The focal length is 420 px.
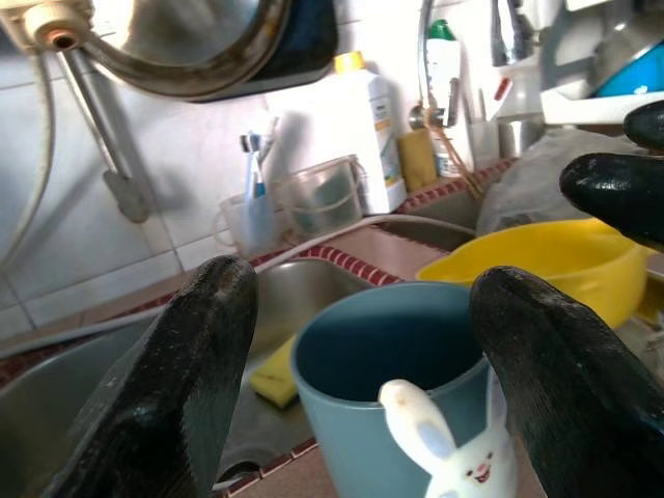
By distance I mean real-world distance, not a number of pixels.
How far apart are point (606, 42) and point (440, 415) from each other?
2.774ft

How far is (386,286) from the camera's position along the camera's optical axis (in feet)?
0.661

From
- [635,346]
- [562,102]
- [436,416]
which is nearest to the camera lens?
[436,416]

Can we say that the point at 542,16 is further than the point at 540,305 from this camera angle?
Yes

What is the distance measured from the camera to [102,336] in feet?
1.561

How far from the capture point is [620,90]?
709 millimetres

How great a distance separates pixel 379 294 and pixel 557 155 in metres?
0.565

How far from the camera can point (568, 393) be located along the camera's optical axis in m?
0.065

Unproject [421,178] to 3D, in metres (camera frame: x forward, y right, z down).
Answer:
(0.705, 0.148, -0.118)

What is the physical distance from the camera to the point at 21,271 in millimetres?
501

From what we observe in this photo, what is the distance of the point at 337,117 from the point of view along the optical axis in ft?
1.953

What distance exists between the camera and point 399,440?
0.131 m

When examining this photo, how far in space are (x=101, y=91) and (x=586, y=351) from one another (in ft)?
1.903

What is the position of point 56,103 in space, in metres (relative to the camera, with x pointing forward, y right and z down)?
(0.480, -0.323, -0.169)

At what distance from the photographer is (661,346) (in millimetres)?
225

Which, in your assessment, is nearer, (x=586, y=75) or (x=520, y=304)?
(x=520, y=304)

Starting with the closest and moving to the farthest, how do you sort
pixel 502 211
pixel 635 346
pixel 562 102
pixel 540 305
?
pixel 540 305
pixel 635 346
pixel 502 211
pixel 562 102

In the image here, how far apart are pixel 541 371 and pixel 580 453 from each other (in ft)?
0.045

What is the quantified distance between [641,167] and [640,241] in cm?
2.4

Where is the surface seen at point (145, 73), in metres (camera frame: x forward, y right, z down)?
(0.479, -0.219, -0.203)

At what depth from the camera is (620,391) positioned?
0.057 meters

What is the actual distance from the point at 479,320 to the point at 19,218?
0.565m

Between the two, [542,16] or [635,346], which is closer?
[635,346]
